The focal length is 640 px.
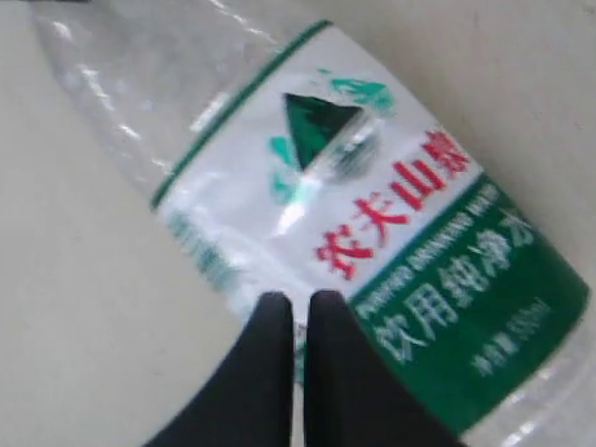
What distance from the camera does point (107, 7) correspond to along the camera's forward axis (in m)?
0.200

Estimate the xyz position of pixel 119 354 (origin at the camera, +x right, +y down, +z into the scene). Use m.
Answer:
(-0.067, 0.049, 0.246)

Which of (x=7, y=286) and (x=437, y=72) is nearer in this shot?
(x=437, y=72)

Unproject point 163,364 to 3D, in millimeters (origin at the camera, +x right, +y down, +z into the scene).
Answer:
(-49, 51, 239)

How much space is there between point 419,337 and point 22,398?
0.643 ft

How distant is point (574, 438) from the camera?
0.617ft

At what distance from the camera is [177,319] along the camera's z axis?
230 mm

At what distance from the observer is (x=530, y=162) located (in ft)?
0.555

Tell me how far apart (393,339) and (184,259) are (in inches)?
3.84

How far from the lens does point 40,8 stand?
211mm

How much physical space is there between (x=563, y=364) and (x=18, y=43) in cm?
20.4

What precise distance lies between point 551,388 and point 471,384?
5.4cm

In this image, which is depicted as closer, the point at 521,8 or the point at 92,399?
the point at 521,8

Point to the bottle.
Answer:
(367, 182)

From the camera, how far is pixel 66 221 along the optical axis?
237 mm

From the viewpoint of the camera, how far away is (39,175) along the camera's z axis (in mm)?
235

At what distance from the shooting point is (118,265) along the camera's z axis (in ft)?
0.766

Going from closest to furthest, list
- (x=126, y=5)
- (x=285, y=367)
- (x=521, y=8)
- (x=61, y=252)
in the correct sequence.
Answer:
(x=285, y=367), (x=521, y=8), (x=126, y=5), (x=61, y=252)
